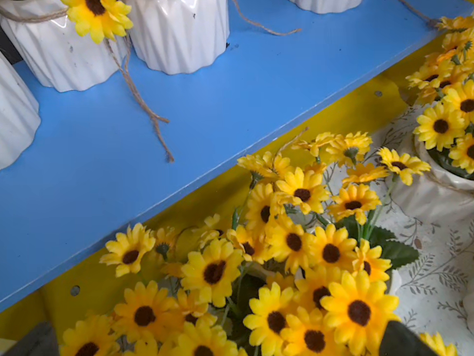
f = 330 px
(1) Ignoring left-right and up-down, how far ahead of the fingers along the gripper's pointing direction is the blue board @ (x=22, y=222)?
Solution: That'd be 0.124 meters.
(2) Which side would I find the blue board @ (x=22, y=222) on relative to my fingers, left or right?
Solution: Hmm, left.
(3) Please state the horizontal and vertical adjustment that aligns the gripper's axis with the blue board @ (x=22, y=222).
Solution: It's 0.137 meters to the left and 0.060 meters down.
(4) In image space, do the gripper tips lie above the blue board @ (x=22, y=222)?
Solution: No.
